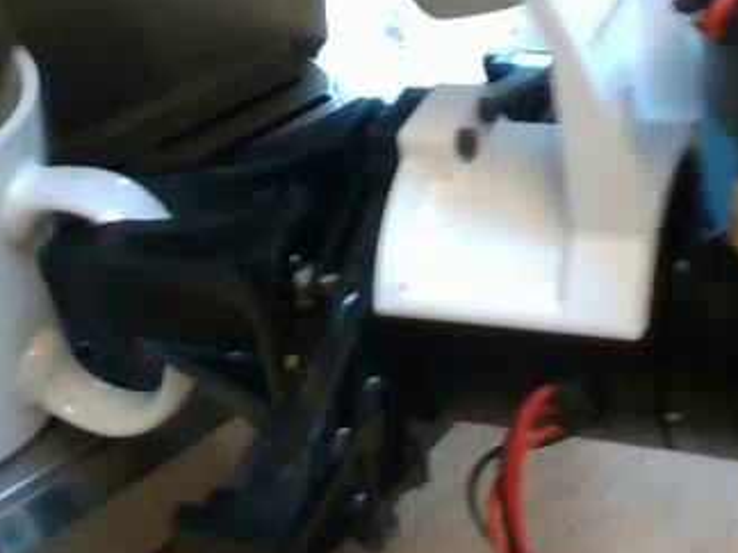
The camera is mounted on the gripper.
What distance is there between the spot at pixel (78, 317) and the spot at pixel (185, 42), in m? 0.183 meters
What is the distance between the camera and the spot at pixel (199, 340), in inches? 11.5 inches
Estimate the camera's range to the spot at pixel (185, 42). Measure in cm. 47.1 centimeters
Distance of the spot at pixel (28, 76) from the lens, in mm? 323 millimeters
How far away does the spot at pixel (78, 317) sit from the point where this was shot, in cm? 31.2 centimeters
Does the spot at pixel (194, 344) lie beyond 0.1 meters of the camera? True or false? true
